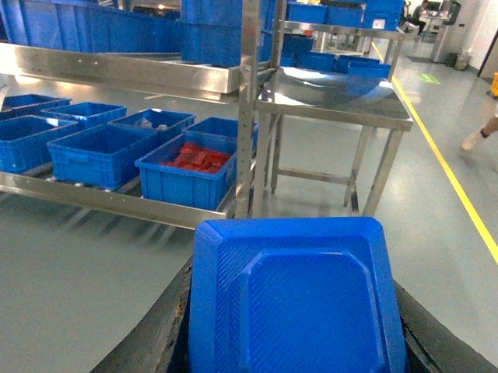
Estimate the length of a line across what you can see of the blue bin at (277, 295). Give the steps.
Real size ≈ 4.5 cm
Edges: (191, 295), (395, 295)
Size in pixels = 395 - 191 = 204 px
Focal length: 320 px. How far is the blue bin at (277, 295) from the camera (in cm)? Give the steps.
Distance = focal length × real size / size in pixels = 320 × 4.5 / 204 = 7.1 cm
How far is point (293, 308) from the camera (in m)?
0.066
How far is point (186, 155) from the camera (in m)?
1.582
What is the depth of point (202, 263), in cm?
7.0
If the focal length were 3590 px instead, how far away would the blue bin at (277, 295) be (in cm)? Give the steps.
Distance = focal length × real size / size in pixels = 3590 × 4.5 / 204 = 79.2 cm
